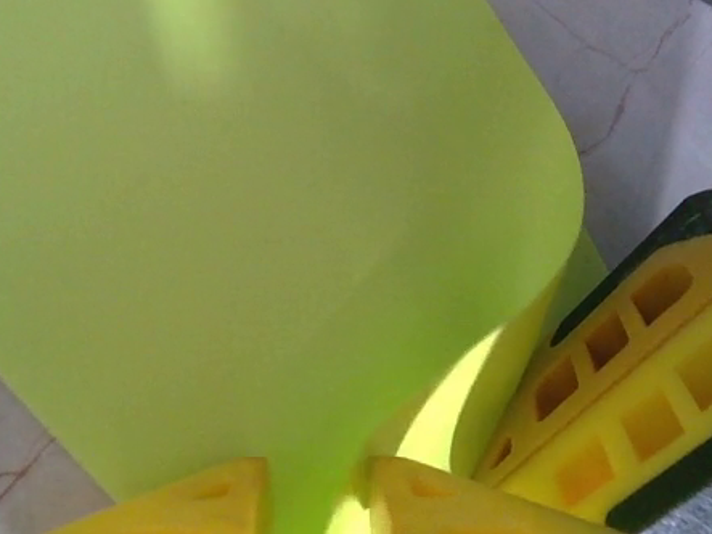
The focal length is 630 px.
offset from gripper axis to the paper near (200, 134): 1.7 centimetres left, then 4.8 centimetres up
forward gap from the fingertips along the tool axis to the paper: 2.2 centimetres
